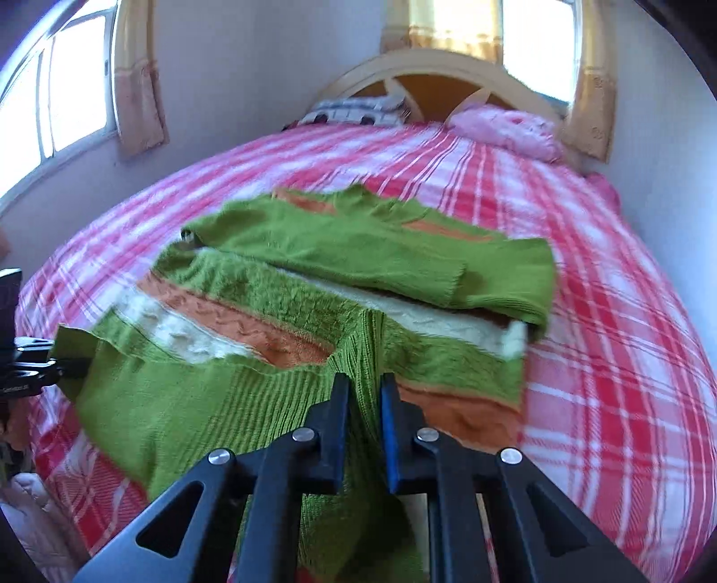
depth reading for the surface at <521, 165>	0.754 m
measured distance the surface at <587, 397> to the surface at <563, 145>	1.741 m
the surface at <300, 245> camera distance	0.278 m
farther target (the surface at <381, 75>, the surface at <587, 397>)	The surface at <381, 75>
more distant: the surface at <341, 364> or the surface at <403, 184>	The surface at <403, 184>
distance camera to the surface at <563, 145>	1.089 m
